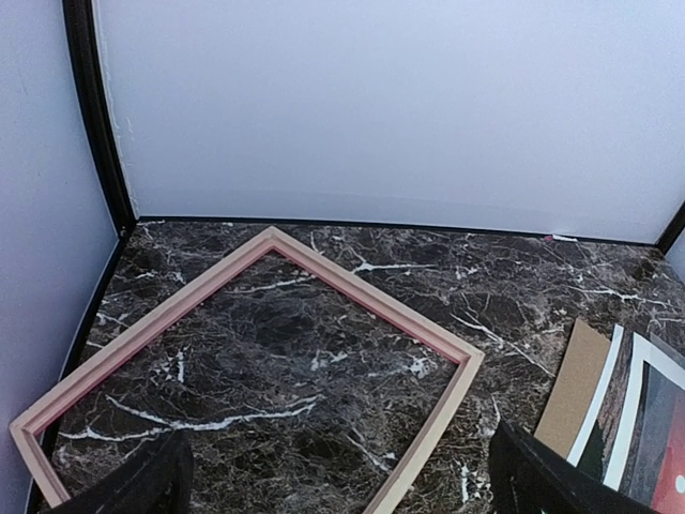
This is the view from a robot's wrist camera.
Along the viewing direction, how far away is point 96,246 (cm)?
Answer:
I'd say 47.8 centimetres.
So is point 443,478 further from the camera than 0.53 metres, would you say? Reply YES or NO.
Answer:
NO.
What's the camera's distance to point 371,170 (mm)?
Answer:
528 millimetres, roughly.
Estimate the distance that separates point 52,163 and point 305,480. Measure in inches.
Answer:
I get 18.0 inches.
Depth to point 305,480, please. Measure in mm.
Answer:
Point 305,480 sits about 296 millimetres away.
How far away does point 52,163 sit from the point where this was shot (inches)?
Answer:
Its depth is about 13.9 inches.
